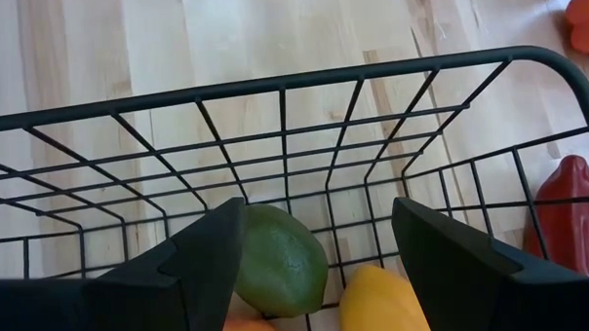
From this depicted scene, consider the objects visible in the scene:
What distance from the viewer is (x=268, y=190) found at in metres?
0.223

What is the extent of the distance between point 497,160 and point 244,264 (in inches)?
7.78

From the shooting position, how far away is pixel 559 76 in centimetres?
24.7

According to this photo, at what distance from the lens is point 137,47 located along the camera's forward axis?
0.238m

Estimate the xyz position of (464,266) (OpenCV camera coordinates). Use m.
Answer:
(0.038, 0.022, 0.070)

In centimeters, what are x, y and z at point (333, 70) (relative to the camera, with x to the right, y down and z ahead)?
(1.3, -3.2, 10.7)

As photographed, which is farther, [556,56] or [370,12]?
[370,12]

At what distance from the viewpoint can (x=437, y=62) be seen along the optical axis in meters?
0.109

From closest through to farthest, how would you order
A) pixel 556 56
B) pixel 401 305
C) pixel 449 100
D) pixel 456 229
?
pixel 456 229
pixel 556 56
pixel 401 305
pixel 449 100

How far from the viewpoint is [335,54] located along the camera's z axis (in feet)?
0.796

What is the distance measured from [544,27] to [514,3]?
31mm

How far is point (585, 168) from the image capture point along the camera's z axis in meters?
0.203

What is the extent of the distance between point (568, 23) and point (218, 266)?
33.2 cm

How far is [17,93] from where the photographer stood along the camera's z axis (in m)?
0.229

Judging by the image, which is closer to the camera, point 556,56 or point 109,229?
point 556,56

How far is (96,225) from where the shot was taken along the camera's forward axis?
0.704 ft

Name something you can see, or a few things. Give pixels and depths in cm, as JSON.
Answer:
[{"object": "red pepper", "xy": [567, 216], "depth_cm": 20.1}]

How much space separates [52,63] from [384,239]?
0.904 ft
